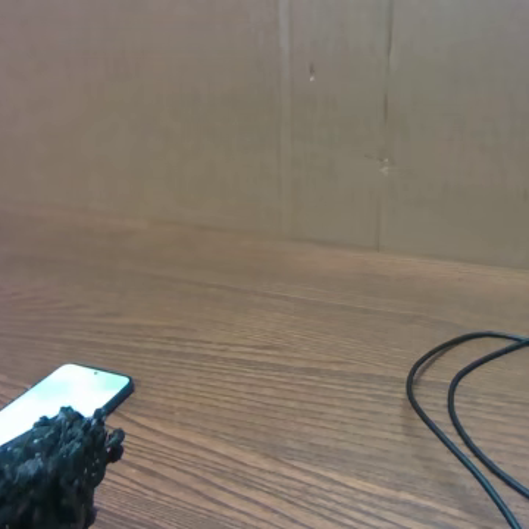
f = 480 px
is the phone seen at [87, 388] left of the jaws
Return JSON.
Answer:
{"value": true}
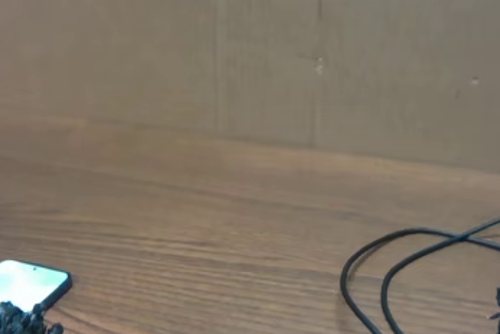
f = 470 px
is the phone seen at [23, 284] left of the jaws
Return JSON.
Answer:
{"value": true}
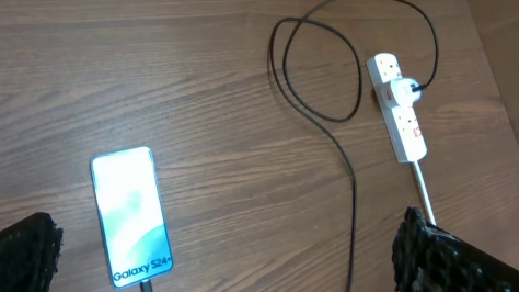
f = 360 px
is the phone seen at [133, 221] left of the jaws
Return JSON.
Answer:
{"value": true}
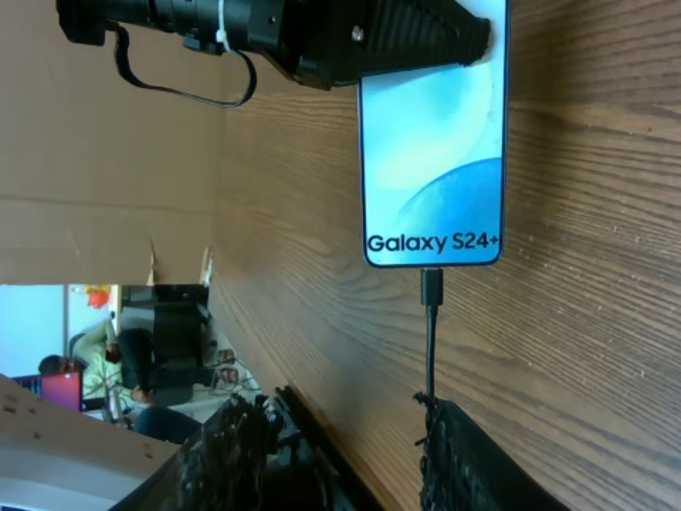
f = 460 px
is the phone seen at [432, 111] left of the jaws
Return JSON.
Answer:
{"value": false}
